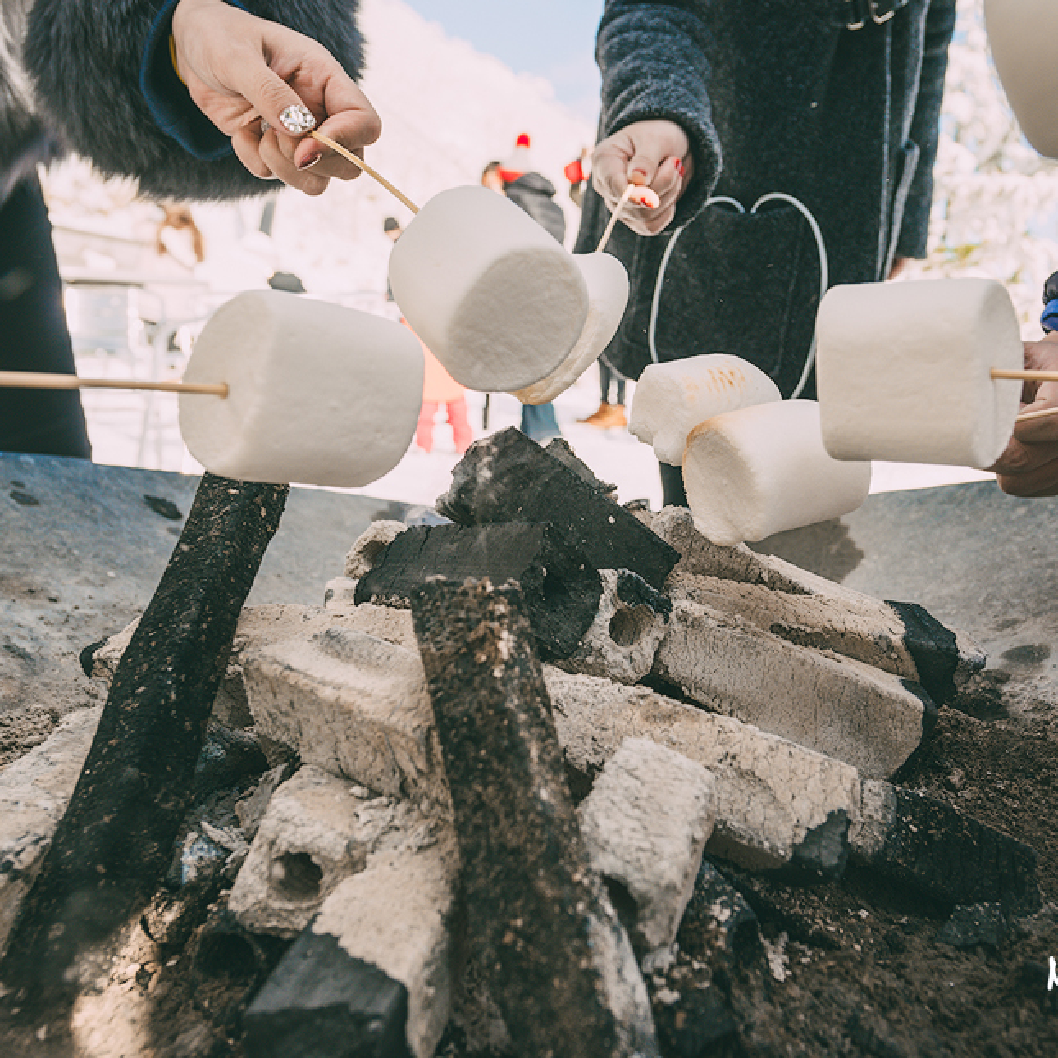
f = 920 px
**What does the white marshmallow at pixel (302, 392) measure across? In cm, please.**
about 4.5 centimetres

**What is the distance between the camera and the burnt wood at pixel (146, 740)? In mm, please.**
about 239 millimetres

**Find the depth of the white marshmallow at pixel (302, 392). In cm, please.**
about 21.9 centimetres

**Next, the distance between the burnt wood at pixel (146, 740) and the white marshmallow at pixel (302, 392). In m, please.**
about 0.102 metres

